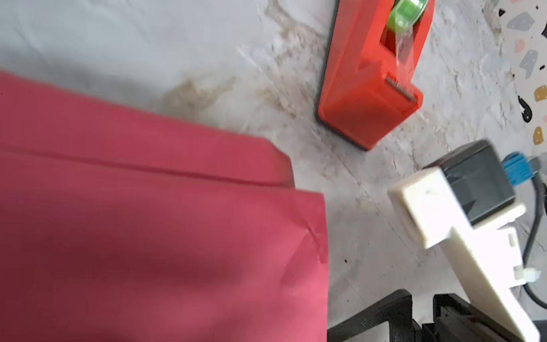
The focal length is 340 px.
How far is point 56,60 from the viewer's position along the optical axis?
8.11 inches

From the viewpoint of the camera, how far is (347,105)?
0.26 m

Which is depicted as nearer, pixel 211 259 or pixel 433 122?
pixel 211 259

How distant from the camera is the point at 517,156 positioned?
156 mm

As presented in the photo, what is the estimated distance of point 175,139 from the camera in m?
0.14

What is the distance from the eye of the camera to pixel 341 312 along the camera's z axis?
9.51 inches

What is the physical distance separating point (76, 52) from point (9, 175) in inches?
4.89

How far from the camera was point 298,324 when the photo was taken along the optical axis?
0.14 meters

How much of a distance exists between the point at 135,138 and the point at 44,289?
5.3 cm

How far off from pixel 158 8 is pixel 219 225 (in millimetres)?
172

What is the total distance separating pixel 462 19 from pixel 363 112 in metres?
0.31

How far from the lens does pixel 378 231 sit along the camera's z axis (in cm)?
28.5

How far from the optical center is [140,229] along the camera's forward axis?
11.9 cm

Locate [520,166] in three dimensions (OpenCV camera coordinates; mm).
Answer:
(119, -2, 155)

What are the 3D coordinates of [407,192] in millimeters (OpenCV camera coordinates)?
(61, 10, 151)

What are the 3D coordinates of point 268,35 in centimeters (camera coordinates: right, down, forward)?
(-0.2, -9.6, 28.8)

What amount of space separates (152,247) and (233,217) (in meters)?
0.03

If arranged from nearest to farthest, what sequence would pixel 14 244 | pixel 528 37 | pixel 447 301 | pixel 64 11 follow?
pixel 14 244 < pixel 447 301 < pixel 64 11 < pixel 528 37

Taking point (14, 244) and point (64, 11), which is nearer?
point (14, 244)

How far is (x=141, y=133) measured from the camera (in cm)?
13.0

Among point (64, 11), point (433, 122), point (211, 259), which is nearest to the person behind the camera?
point (211, 259)

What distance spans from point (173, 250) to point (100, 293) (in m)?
0.03
